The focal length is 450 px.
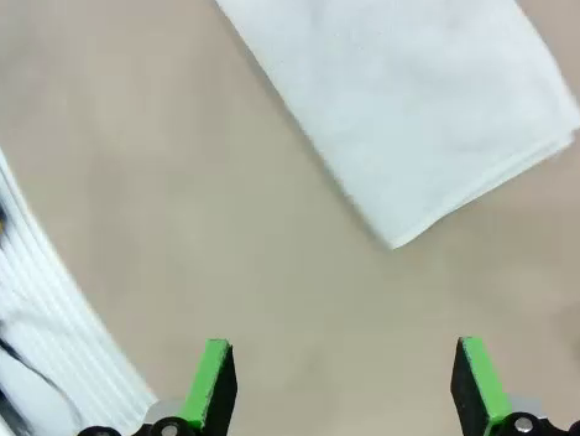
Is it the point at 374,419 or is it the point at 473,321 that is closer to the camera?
the point at 473,321

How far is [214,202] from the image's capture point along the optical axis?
347 millimetres

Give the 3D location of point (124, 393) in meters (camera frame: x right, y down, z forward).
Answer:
(-0.257, 0.262, 0.615)

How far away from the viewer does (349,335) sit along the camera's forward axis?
34.3 centimetres

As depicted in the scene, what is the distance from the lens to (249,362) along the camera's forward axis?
374 mm

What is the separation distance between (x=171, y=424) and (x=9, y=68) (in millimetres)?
430

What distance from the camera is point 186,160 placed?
0.346 metres

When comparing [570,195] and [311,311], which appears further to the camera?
[311,311]

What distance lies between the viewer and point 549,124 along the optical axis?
0.267 meters

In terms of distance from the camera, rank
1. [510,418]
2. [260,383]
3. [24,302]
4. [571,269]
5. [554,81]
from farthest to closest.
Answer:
[24,302]
[260,383]
[571,269]
[554,81]
[510,418]

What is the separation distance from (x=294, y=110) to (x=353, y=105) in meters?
0.042

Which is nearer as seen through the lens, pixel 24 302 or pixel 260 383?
pixel 260 383

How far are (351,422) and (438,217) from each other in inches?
7.73

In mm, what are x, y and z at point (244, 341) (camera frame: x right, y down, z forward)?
(-40, 104, 370)

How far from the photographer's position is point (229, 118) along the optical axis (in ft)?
1.077

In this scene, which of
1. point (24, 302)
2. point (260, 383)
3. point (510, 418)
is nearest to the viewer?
point (510, 418)

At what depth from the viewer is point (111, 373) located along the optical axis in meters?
0.612

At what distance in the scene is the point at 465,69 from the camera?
276 mm

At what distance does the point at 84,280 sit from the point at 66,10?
25.6 cm

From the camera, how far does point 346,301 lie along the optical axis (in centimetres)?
33.7

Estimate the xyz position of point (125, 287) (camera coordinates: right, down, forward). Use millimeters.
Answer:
(-153, 63, 391)

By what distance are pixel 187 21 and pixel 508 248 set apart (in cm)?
29.5

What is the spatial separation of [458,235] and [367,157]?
0.085 metres
